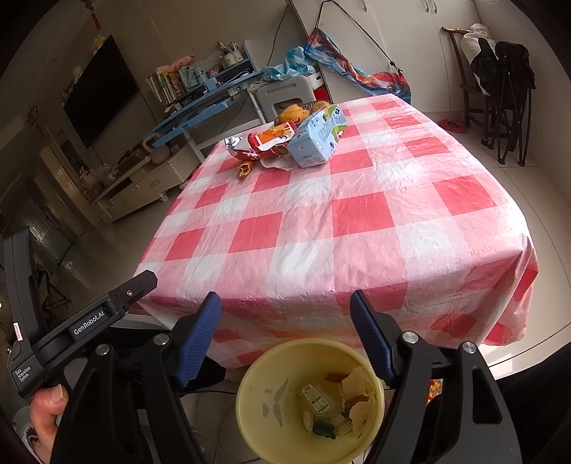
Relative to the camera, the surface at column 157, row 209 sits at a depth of 166.3 centimeters.
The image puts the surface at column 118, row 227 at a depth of 195.5 centimeters.
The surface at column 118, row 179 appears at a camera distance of 154.3 centimeters.
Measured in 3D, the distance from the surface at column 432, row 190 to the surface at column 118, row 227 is 270.5 centimeters.
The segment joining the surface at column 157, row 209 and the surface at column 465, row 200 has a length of 199.6 centimeters.
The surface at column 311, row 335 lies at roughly 28.1 centimeters from the camera.
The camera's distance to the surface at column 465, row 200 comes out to 15.1 centimeters.
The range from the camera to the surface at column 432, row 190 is 17.8 centimeters.
